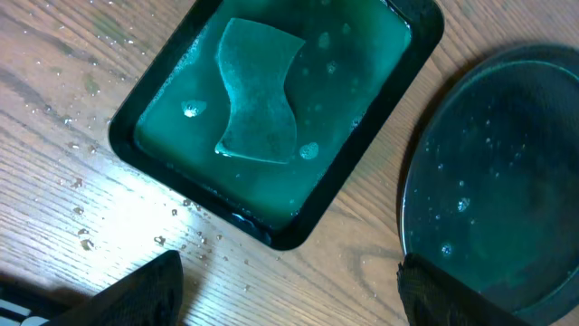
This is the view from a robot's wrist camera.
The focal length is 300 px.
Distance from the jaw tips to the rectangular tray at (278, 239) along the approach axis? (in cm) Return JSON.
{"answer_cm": 15.8}
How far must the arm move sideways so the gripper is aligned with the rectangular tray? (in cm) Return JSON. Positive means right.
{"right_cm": -1.3}
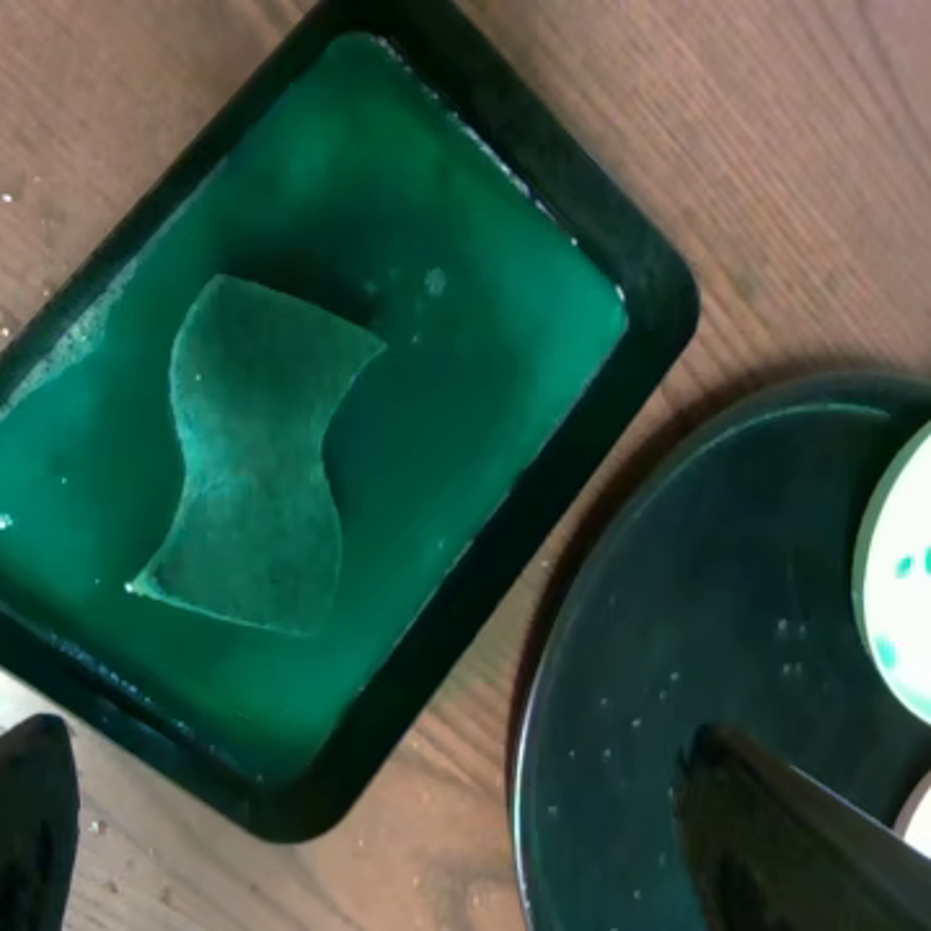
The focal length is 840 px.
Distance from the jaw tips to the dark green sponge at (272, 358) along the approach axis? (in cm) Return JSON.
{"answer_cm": 21.1}
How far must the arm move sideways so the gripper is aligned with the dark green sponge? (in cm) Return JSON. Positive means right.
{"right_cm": -3.6}
